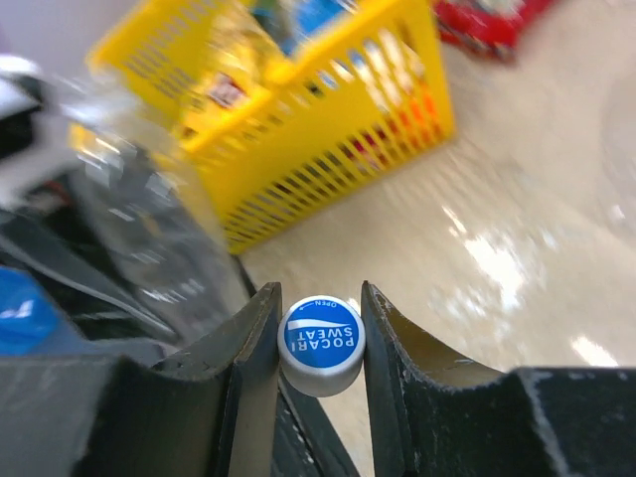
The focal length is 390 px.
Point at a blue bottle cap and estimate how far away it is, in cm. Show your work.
Pixel: (321, 330)
Opposite edges: (321, 295), (321, 396)
Size in pixels = 396 - 295 = 101 px
True size ~ 3.2 cm
Distance from the camera = focal length * true size / size in pixels = 390 * 3.2 / 101 = 12.4 cm
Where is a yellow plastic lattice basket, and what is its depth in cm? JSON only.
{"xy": [343, 113], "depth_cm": 39.3}
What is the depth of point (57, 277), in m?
0.22
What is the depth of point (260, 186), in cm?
46.7
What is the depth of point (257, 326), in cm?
10.1
